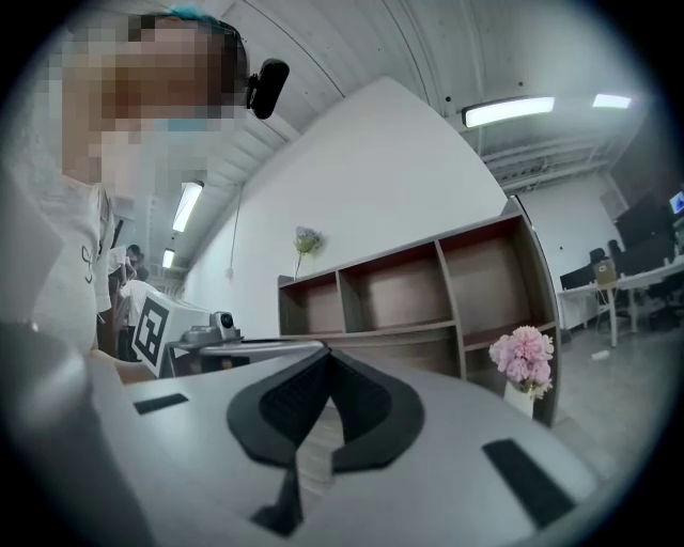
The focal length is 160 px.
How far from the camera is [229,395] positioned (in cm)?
4.6

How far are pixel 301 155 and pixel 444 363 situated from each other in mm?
1512

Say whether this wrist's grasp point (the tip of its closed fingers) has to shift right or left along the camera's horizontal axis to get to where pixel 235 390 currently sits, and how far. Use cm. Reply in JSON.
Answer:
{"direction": "left", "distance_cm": 3.3}

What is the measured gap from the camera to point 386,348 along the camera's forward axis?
1.706 ft

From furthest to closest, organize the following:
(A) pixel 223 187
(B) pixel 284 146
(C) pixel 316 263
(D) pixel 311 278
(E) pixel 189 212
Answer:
(A) pixel 223 187 → (E) pixel 189 212 → (B) pixel 284 146 → (C) pixel 316 263 → (D) pixel 311 278

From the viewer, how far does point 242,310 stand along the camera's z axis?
116.4cm

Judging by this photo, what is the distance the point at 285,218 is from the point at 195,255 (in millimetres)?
3347

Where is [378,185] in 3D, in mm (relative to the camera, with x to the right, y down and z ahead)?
(201, -397, 664)

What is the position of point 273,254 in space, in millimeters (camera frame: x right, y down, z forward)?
(-403, -120, 1024)

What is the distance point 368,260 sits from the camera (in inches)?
18.66

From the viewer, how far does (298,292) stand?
0.768 m

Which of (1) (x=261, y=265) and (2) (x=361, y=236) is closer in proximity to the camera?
(2) (x=361, y=236)

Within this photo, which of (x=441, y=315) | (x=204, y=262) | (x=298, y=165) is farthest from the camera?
(x=204, y=262)

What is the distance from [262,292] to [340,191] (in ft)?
2.592

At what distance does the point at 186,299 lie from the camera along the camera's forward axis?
9.577ft

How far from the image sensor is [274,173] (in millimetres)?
1300

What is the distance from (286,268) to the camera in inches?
36.01

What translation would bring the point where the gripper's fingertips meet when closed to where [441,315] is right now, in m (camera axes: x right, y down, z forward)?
(0.341, 0.080, 0.332)

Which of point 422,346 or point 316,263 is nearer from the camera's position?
point 422,346

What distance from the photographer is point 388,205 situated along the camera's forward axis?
624 millimetres

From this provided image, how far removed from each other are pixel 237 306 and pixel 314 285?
908mm

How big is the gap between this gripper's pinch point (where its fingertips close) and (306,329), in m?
0.677

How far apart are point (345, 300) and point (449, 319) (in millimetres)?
309

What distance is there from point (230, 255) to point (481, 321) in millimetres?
1919

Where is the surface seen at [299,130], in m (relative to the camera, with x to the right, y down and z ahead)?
(-0.331, -1.370, 1.241)

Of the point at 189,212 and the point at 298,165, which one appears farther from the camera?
the point at 189,212

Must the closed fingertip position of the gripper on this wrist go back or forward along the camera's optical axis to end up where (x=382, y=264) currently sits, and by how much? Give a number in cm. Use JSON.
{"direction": "forward", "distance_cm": 41.1}
